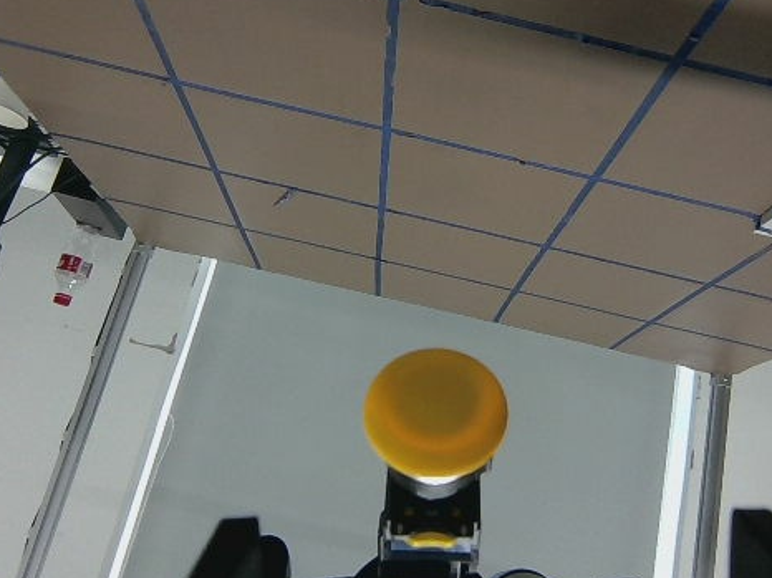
Q: distance from camera to the cap at (436, 406) (inches)? Number only.
A: 8.4
Q: If you want to line up with the cap at (436, 406), is it a left or a right move?
A: left
